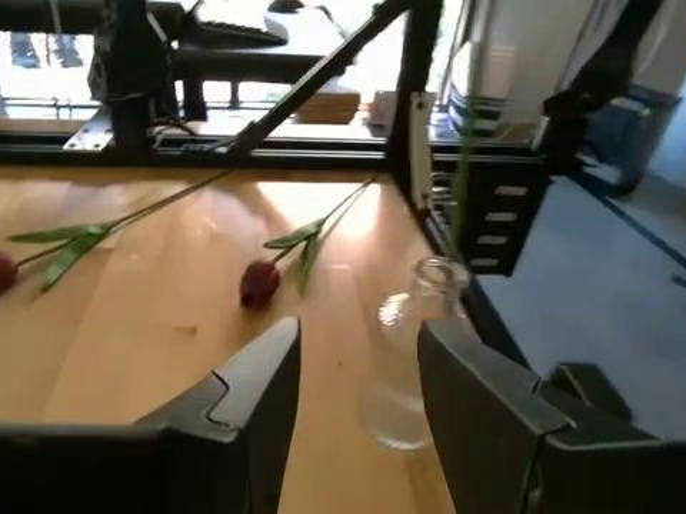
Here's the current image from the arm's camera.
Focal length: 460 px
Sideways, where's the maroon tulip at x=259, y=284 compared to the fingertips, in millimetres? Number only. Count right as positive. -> -57
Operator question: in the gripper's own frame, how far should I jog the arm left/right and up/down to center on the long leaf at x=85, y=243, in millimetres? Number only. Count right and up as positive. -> [-240, -85]
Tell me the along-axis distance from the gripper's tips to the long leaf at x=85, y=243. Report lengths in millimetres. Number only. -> 343
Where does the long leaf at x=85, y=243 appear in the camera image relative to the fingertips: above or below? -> above
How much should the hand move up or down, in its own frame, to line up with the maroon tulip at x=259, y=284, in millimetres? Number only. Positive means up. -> -100
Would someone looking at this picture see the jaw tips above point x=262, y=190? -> no
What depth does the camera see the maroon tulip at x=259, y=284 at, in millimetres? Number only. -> 401
